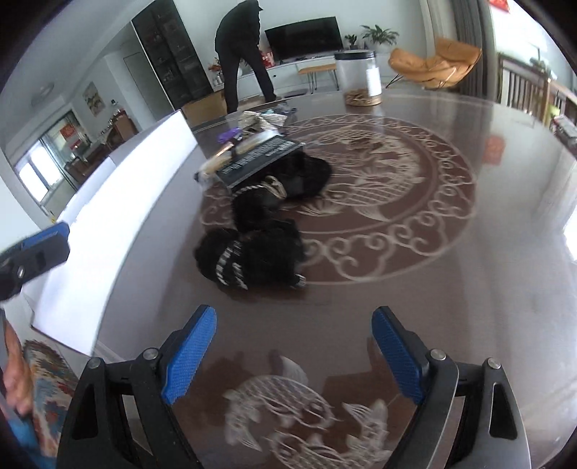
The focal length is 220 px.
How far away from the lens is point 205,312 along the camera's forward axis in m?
0.104

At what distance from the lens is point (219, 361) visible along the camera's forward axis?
152 mm

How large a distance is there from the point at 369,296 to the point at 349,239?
56mm

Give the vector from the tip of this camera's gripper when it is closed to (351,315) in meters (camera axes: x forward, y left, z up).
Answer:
(0.021, -0.041, -0.012)

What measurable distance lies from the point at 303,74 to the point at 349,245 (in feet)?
9.243

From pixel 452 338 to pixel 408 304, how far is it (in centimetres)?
4.4

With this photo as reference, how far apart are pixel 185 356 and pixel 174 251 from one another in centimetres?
19.8

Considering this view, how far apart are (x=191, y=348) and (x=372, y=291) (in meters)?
0.128

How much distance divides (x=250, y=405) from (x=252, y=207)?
0.168 m

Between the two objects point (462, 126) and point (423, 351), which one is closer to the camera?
point (423, 351)

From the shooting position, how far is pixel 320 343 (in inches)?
5.66

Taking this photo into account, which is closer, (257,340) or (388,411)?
(388,411)

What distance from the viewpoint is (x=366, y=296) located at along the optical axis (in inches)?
6.10

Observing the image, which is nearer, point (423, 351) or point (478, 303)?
point (423, 351)

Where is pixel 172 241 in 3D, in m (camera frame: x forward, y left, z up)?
(0.255, 0.152, 0.007)

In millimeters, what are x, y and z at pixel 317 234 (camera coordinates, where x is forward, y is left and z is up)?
(201, -24, 11)

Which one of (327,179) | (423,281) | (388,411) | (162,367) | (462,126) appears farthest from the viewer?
(462,126)

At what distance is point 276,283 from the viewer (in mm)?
173

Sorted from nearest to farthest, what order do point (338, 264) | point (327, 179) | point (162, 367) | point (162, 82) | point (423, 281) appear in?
point (162, 367) < point (423, 281) < point (338, 264) < point (327, 179) < point (162, 82)

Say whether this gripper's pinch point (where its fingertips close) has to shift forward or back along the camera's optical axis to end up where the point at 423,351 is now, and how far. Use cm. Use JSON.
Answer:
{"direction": "back", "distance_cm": 6.1}

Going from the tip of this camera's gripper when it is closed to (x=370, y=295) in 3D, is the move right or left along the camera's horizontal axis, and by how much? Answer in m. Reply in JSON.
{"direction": "right", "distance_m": 0.057}

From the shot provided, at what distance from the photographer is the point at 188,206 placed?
0.291 m

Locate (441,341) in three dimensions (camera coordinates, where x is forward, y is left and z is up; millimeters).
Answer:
(118, -103, -65)

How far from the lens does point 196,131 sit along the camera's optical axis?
54.6 cm

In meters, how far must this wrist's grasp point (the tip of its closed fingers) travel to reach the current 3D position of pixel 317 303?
0.038

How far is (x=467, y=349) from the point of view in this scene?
0.107m

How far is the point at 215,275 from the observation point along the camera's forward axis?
0.175m
